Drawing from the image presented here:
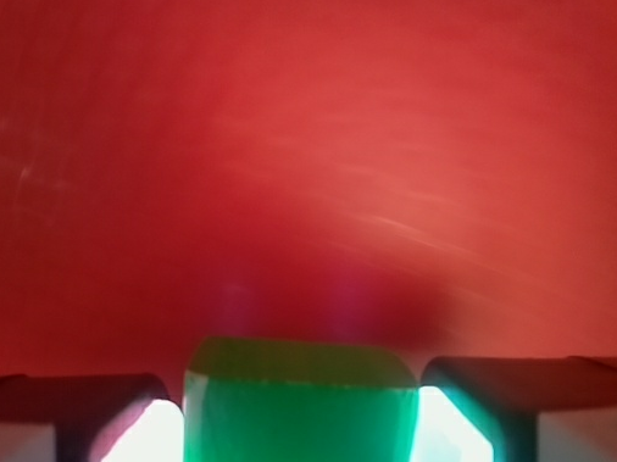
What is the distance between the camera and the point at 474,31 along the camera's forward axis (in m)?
0.090

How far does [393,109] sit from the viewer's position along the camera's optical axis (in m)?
0.090

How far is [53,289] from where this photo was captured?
87 mm

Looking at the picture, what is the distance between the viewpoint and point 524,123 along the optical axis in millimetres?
94

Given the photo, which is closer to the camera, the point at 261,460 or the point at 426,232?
the point at 261,460

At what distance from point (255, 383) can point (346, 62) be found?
0.068 meters

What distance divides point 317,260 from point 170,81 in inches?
2.00

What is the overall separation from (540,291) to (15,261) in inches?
4.95

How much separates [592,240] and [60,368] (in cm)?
13.3

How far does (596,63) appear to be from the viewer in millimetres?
94

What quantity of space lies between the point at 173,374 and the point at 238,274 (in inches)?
1.14

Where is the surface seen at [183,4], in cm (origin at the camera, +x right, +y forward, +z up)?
(-2.6, 8.3, 4.8)

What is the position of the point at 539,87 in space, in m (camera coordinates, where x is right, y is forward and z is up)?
(0.053, 0.093, 0.033)

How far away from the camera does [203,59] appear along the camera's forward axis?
85 mm

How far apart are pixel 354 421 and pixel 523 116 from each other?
7.6cm

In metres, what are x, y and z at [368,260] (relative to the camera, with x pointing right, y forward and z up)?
(0.014, 0.094, -0.007)

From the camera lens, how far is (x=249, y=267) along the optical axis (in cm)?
9.1

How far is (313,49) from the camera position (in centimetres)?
8.7

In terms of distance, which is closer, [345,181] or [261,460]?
[261,460]

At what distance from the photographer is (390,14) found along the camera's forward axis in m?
0.088

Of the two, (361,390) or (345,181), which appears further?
(345,181)
